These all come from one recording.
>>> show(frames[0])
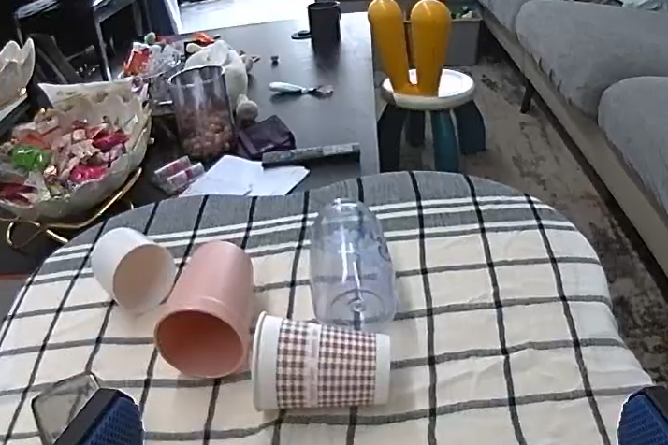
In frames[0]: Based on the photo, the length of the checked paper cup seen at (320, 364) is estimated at 9.5 cm.
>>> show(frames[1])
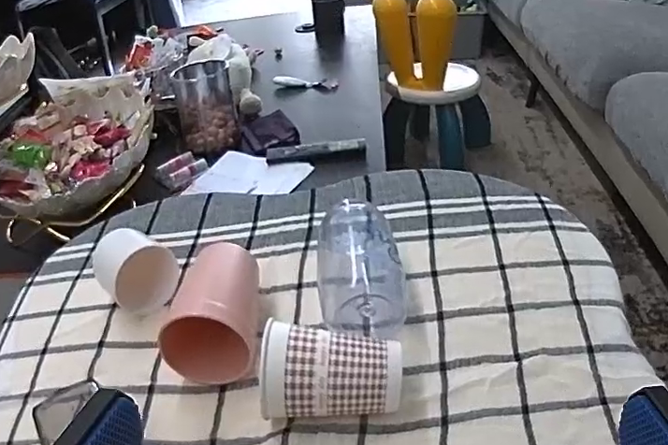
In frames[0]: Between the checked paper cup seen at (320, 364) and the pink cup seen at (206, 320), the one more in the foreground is the checked paper cup.
